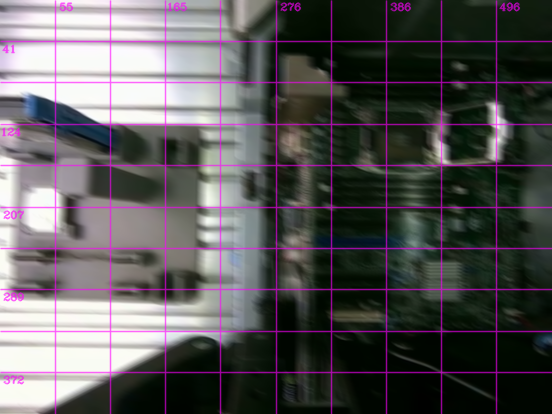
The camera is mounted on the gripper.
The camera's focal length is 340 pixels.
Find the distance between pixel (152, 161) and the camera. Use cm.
about 40 centimeters
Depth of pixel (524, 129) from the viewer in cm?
about 39 centimeters
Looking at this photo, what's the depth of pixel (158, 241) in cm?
about 39 centimeters
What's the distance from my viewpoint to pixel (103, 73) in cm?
about 40 centimeters
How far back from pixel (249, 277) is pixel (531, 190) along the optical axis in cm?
about 17 centimeters
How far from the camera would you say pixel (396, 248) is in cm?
about 38 centimeters
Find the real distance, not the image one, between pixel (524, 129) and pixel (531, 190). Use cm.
about 7 centimeters
